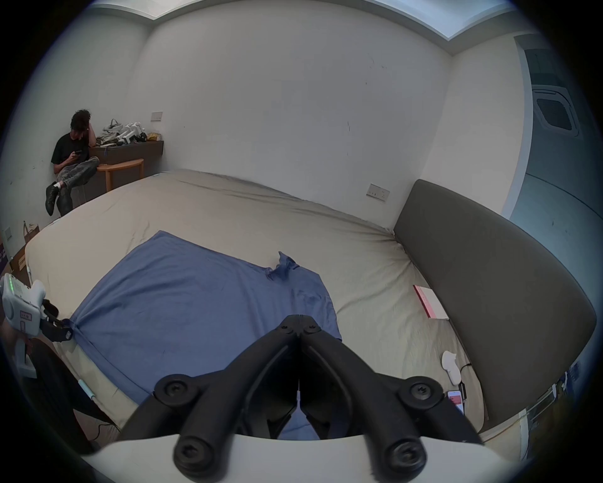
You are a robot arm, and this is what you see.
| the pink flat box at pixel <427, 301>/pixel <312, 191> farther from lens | pixel <312, 191> |
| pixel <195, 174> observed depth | 48.5 in |
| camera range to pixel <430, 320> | 22.0 in |
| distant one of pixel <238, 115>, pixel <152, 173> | pixel <152, 173> |
